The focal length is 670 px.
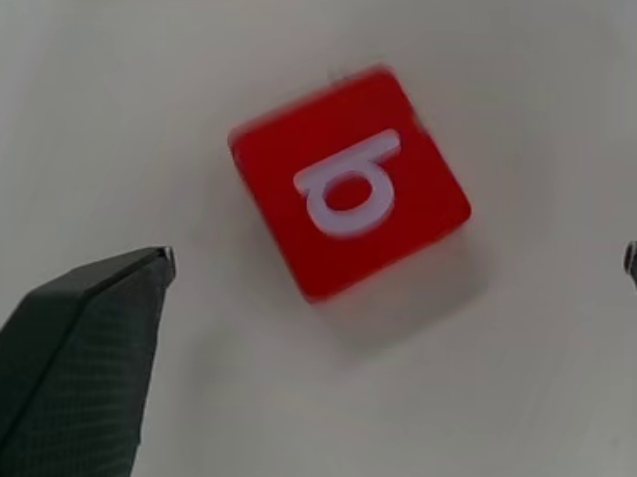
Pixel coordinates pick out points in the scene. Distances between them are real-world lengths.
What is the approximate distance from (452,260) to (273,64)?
5.2cm

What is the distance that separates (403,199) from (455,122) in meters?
0.027

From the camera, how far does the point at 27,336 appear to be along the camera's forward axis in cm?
7.1

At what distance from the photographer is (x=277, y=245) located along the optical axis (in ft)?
0.367

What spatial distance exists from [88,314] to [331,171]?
5.1cm

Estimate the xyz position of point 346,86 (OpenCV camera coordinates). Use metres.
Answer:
(0.005, -0.027, 0.119)

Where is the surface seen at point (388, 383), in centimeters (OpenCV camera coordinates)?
(1.3, 2.6, 11.9)

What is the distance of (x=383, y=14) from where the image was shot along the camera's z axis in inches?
5.33

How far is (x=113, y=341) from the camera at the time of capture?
8.2 cm

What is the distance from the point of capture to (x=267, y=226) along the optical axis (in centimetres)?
11.3

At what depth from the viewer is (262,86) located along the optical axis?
13.1cm

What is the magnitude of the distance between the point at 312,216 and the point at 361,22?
1.87 inches

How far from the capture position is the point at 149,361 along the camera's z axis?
0.323 feet

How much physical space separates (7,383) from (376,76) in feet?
0.263

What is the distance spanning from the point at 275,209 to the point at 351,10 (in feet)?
0.163

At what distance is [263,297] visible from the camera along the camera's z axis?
0.399ft

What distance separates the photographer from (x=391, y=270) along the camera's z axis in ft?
0.405

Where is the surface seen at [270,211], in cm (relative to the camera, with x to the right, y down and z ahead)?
(-0.8, -0.5, 11.3)
